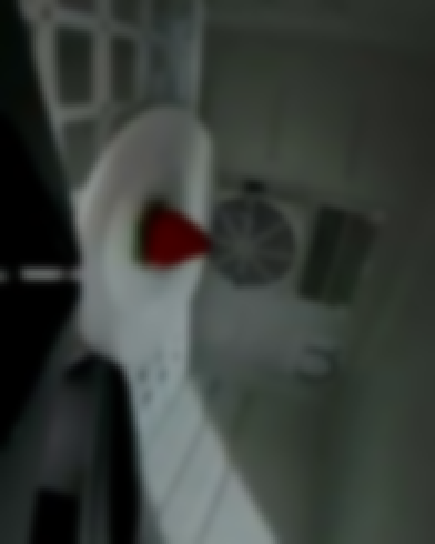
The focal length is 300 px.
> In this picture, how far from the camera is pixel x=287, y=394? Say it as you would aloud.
thirteen inches
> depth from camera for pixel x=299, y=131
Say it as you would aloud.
eight inches
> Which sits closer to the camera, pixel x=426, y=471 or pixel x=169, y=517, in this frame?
pixel x=426, y=471
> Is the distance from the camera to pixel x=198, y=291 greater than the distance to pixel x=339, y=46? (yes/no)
yes
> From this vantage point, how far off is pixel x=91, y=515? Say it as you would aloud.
three inches
